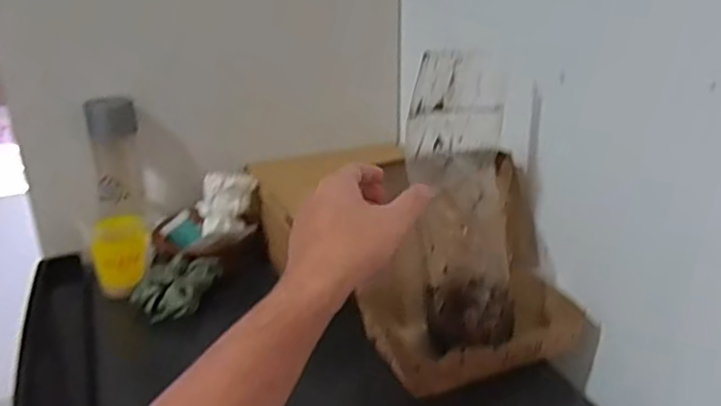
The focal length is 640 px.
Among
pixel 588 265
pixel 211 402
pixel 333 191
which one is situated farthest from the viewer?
pixel 588 265

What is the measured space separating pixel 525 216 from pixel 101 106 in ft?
1.688

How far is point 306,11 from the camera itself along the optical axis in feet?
3.388

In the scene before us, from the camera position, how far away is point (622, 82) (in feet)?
2.418

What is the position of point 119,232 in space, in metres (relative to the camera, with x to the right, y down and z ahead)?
(-0.284, 0.035, 0.758)

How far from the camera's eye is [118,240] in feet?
2.485

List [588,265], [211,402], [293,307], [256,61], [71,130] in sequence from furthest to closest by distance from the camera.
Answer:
1. [256,61]
2. [71,130]
3. [588,265]
4. [293,307]
5. [211,402]

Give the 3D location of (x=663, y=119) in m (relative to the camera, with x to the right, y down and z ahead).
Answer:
(0.335, -0.092, 0.711)

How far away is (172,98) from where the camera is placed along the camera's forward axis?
0.967 meters

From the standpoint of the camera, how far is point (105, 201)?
2.601ft

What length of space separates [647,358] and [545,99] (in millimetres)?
316

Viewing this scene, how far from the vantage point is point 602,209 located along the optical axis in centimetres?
73.9

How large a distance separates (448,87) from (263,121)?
52.9 centimetres

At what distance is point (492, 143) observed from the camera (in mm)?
675

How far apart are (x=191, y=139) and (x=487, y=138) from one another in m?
0.524

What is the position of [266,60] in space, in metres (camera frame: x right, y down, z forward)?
(-0.151, -0.230, 1.038)

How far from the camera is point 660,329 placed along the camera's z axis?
683mm

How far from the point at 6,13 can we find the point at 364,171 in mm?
494

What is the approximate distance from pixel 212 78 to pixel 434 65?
521mm

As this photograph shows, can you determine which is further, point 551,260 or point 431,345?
point 551,260

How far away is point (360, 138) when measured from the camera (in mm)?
1137

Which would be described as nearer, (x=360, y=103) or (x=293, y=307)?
(x=293, y=307)

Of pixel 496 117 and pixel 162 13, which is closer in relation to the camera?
pixel 496 117
